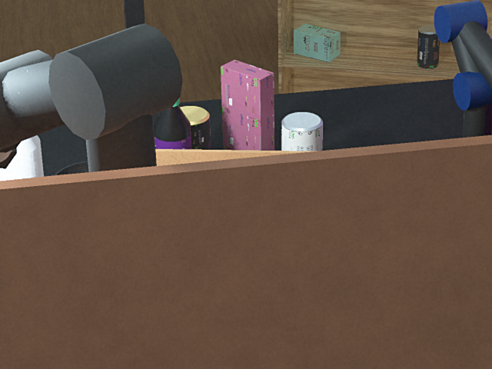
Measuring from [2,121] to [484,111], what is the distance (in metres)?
0.980

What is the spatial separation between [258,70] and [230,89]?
6.7 cm

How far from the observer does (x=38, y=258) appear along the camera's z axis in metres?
1.562

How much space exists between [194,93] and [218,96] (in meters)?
0.089

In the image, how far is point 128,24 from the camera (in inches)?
140.58

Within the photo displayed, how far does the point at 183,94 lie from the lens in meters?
4.863

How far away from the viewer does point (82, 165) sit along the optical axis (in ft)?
8.205

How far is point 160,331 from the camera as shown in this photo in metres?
1.636

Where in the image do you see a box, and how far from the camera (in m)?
(247, 107), 2.524 m

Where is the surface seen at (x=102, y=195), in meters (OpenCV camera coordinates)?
(-0.158, 0.012, 1.537)

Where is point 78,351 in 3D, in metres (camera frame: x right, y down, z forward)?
(-0.197, 0.196, 1.631)

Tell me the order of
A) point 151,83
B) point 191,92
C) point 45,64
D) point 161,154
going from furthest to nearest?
point 191,92, point 161,154, point 45,64, point 151,83

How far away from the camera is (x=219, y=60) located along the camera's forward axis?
201.42 inches

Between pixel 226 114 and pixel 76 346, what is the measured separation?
1009 millimetres

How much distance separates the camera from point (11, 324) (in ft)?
5.245

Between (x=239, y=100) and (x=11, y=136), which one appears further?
(x=239, y=100)

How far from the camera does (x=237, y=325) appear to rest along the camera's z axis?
165.0 cm

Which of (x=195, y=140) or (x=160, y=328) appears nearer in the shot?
(x=160, y=328)
